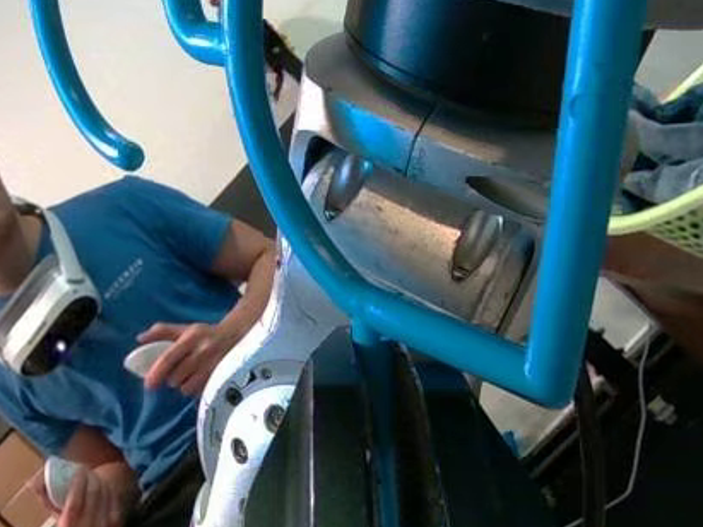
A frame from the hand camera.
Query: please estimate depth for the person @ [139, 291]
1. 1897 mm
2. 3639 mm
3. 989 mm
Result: 3. 989 mm
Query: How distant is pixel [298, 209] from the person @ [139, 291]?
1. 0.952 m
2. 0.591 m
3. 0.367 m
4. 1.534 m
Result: 1. 0.952 m
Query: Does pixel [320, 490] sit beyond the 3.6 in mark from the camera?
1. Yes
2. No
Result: 2. No
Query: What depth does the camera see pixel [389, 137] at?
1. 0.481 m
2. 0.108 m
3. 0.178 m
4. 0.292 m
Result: 2. 0.108 m
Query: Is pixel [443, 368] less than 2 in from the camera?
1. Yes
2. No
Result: 2. No
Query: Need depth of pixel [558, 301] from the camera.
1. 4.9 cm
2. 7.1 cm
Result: 2. 7.1 cm
